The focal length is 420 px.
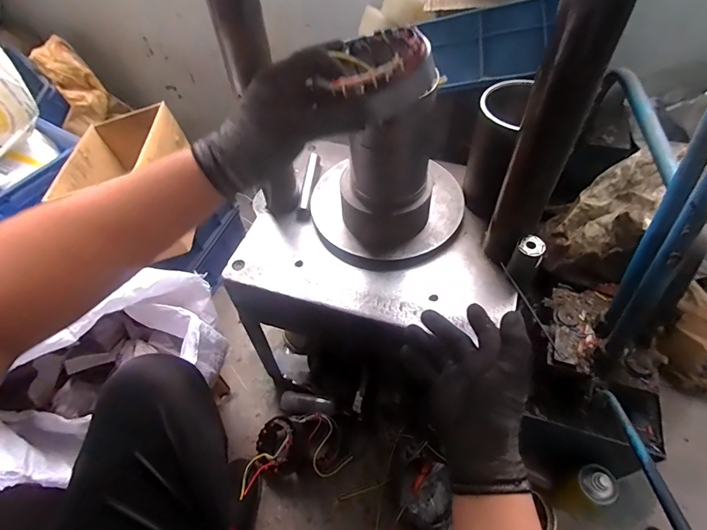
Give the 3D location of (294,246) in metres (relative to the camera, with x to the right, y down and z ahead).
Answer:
(-0.106, -0.033, 0.748)

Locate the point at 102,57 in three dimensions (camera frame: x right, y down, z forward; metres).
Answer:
(-0.841, -0.693, 1.391)

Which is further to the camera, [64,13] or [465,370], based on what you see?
[64,13]

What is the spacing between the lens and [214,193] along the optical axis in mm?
387

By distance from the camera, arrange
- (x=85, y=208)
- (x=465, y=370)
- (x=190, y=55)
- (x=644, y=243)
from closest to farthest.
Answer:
(x=85, y=208) → (x=465, y=370) → (x=644, y=243) → (x=190, y=55)

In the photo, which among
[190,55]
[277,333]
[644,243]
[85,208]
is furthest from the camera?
[190,55]

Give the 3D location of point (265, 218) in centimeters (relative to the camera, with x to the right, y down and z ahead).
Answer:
(-15.8, -8.3, 75.1)

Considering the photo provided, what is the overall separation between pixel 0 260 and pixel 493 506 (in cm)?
43.4

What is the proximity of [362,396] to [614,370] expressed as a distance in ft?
1.62

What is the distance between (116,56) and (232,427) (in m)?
1.24

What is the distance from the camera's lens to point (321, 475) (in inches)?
34.13

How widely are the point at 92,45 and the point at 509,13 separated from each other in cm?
134.6

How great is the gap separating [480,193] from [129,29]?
1208 mm

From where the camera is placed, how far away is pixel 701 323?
34.88 inches

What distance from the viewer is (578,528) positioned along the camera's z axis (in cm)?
80.1

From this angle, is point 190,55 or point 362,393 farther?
point 190,55

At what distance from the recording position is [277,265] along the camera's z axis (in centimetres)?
68.9

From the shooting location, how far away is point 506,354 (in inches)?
14.74

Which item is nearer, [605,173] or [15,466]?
[15,466]

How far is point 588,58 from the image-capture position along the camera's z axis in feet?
1.37

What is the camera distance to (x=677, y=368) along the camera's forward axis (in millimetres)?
939

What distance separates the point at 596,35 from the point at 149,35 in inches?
50.76

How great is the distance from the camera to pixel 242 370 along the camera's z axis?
1.04 metres
